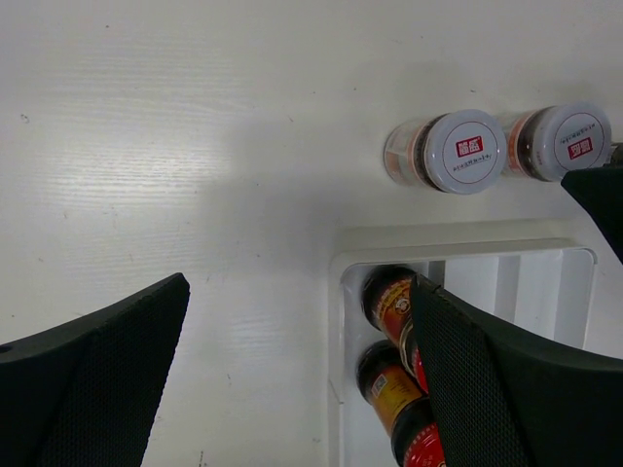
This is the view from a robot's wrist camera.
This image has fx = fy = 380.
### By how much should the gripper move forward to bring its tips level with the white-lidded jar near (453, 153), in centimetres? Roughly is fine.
14

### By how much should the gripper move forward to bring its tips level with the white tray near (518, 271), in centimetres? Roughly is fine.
15

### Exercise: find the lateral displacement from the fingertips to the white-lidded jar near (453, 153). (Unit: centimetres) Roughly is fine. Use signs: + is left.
-11

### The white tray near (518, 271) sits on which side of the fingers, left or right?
right

